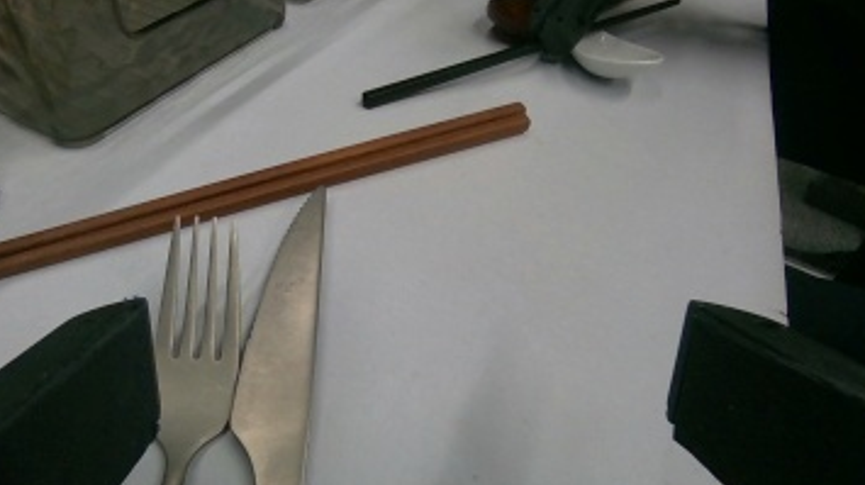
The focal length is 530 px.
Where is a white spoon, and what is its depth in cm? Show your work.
Pixel: (607, 57)
Edges: (575, 44), (644, 69)
Size in pixels = √((644 − 575)² + (69 − 44)²) = 73 px
True size ≈ 3.8 cm
Distance = focal length × true size / size in pixels = 530 × 3.8 / 73 = 27.6 cm
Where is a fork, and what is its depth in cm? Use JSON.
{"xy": [196, 366], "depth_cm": 14.9}
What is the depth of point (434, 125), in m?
0.233
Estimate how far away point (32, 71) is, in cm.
18.4
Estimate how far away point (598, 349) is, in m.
0.173
